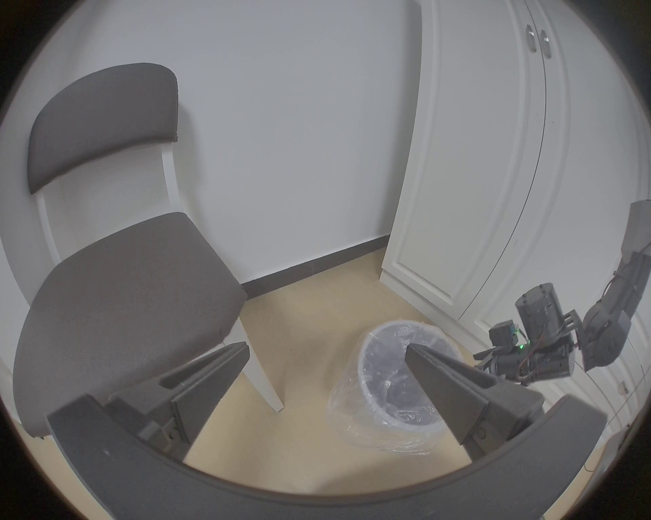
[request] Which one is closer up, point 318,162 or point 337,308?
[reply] point 318,162
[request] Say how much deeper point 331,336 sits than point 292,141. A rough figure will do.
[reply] 10 cm
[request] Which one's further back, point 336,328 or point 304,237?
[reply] point 304,237
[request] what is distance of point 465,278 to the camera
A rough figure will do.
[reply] 49 cm
